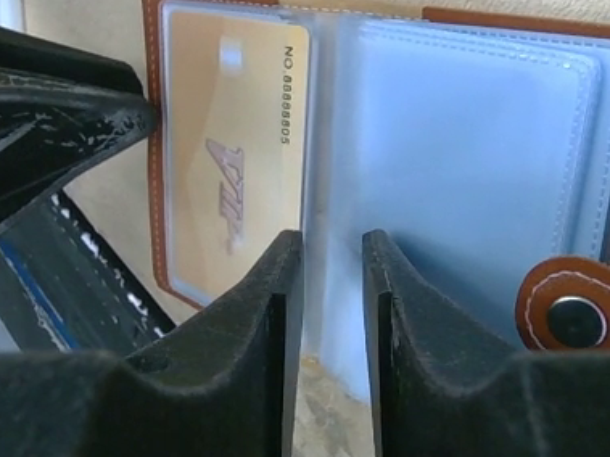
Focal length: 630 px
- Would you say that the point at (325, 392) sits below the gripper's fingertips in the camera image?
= yes
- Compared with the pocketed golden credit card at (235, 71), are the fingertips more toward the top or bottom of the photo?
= bottom
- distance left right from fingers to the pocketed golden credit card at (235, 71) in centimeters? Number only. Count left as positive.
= 2.6
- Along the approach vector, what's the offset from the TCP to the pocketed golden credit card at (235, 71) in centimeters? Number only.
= 4.7
